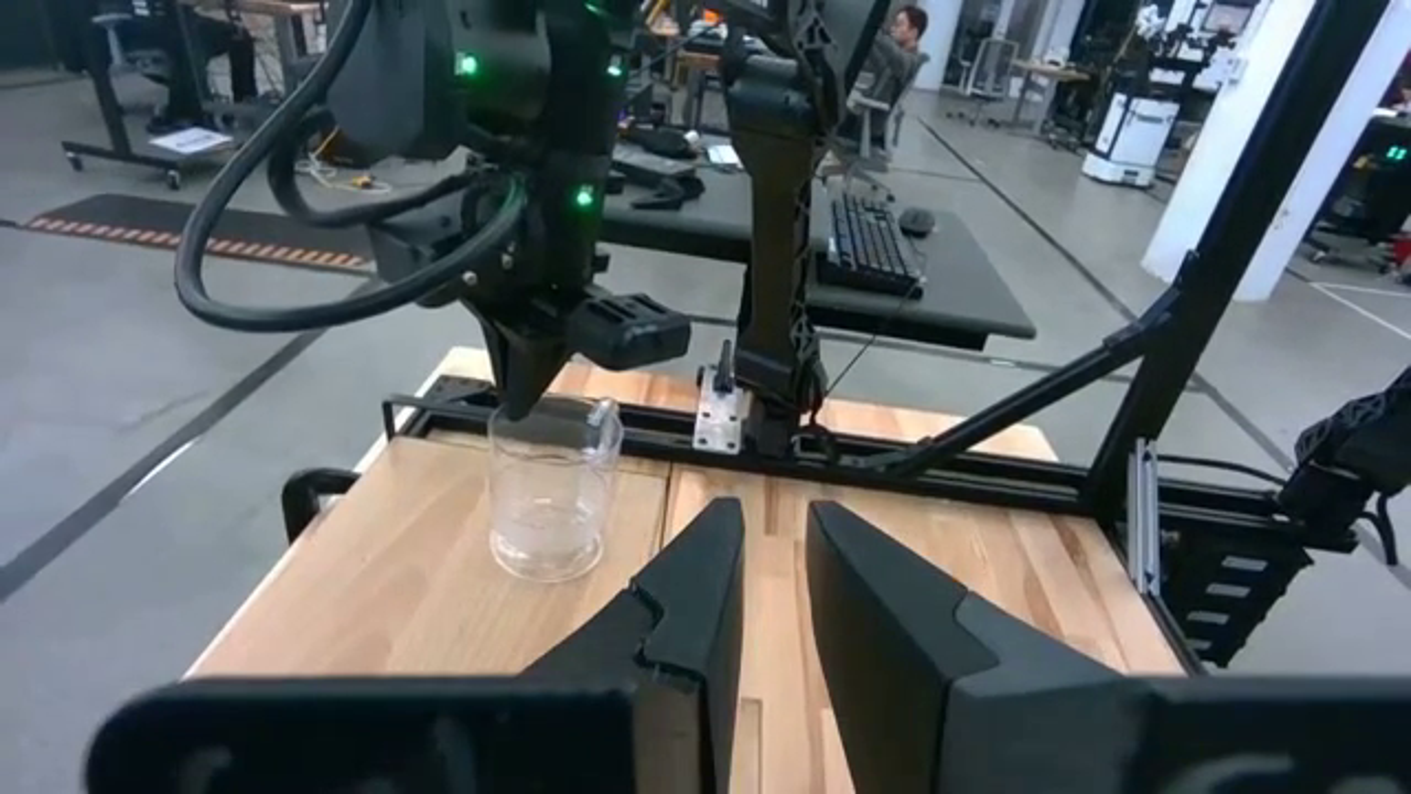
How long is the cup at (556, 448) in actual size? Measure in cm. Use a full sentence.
A ruler laid along the cup at (556, 448) would read about 10.9 centimetres.
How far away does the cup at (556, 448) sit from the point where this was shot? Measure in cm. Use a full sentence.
The depth of the cup at (556, 448) is 42.5 centimetres.
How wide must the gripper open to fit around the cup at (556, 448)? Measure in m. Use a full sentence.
The cup at (556, 448) has a width of 0.073 metres.
